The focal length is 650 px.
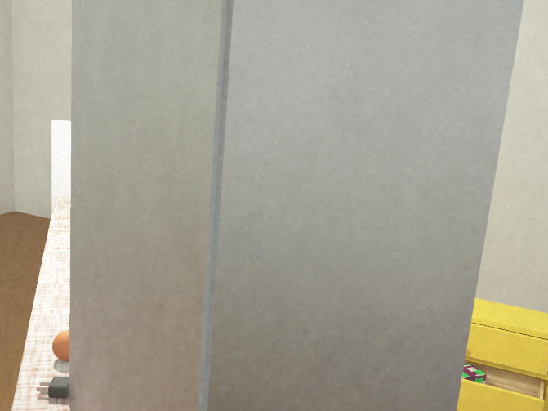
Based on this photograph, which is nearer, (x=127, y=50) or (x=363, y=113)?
(x=363, y=113)

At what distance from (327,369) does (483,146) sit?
0.196 m

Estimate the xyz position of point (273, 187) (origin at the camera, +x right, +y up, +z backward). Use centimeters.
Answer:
(-0.1, 1.1, -40.1)

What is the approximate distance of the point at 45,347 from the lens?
948 millimetres

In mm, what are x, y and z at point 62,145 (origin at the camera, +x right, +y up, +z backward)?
(-589, 168, -1813)

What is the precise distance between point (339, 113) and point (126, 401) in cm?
33.0

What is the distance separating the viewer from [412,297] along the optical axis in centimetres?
48.1

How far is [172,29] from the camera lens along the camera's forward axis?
434 millimetres

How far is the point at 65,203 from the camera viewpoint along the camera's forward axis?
177.3 cm

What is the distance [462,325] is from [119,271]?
293mm

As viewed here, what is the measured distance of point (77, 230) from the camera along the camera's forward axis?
2.360 ft

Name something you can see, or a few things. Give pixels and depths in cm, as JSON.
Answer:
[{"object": "plug", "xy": [55, 387], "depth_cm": 81.3}]

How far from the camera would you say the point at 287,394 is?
44.6cm

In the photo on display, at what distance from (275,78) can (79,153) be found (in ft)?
1.223

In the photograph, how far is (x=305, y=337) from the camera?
1.449ft

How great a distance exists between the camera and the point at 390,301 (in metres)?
0.472
